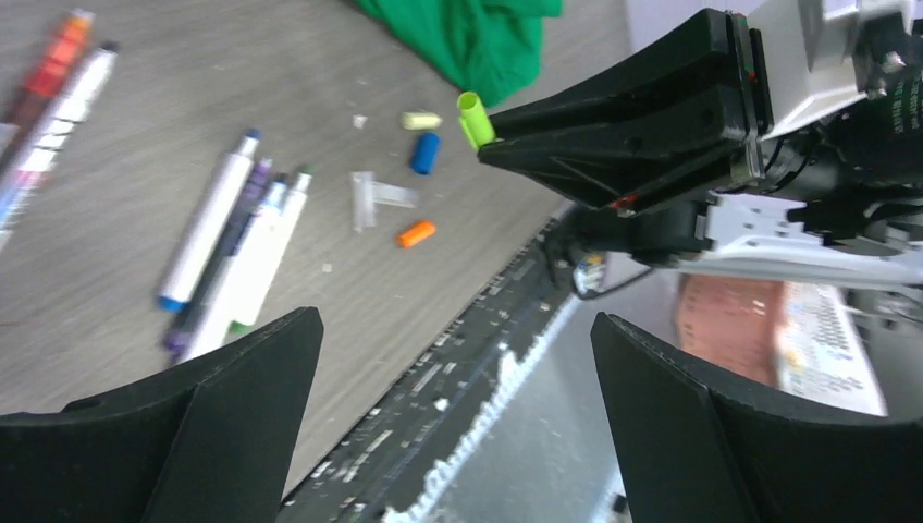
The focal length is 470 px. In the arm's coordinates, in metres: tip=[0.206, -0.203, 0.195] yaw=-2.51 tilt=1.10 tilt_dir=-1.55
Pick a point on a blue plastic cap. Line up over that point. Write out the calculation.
Blue plastic cap: pixel (171, 305)
Where the gripper would land: (229, 286)
Gap right in the image ≈ -0.030 m
Gap up in the image ≈ -0.008 m
Image right, in the arm's axes = (cos(yaw), sin(yaw)) = (cos(-2.51), sin(-2.51)) = (-0.807, -0.590)
Image up, in the arm's axes = (-sin(yaw), cos(yaw)) = (0.590, -0.807)
Move = gap right · image right + gap up · image up = -0.030 · (-0.807, -0.590) + (-0.008) · (0.590, -0.807) = (0.019, 0.024) m
Goal = tip + move = (0.206, -0.203) + (0.019, 0.024) = (0.225, -0.179) m
Length of the move = √(0.019² + 0.024²) = 0.031 m
Lined up to begin with (within 0.02 m)? 0.031 ≥ 0.02, so no
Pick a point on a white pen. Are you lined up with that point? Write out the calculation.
White pen: pixel (263, 275)
Where the gripper would land: (229, 286)
Gap right in the image ≈ 0.022 m
Gap up in the image ≈ 0.005 m
Image right, in the arm's axes = (cos(yaw), sin(yaw)) = (cos(-2.51), sin(-2.51)) = (-0.807, -0.590)
Image up, in the arm's axes = (-sin(yaw), cos(yaw)) = (0.590, -0.807)
Move = gap right · image right + gap up · image up = 0.022 · (-0.807, -0.590) + 0.005 · (0.590, -0.807) = (-0.015, -0.017) m
Goal = tip + move = (0.206, -0.203) + (-0.015, -0.017) = (0.191, -0.220) m
Length of the move = √((-0.015)² + (-0.017)²) = 0.023 m
Lined up (within 0.02 m)? 0.023 ≥ 0.02, so no
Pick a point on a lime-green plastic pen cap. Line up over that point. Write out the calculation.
Lime-green plastic pen cap: pixel (476, 122)
Where the gripper would land: (229, 286)
Gap right in the image ≈ 0.070 m
Gap up in the image ≈ 0.082 m
Image right, in the arm's axes = (cos(yaw), sin(yaw)) = (cos(-2.51), sin(-2.51)) = (-0.807, -0.590)
Image up, in the arm's axes = (-sin(yaw), cos(yaw)) = (0.590, -0.807)
Move = gap right · image right + gap up · image up = 0.070 · (-0.807, -0.590) + 0.082 · (0.590, -0.807) = (-0.008, -0.107) m
Goal = tip + move = (0.206, -0.203) + (-0.008, -0.107) = (0.198, -0.310) m
Length of the move = √((-0.008)² + (-0.107)²) = 0.107 m
Lined up to begin with (within 0.02 m)? 0.107 ≥ 0.02, so no
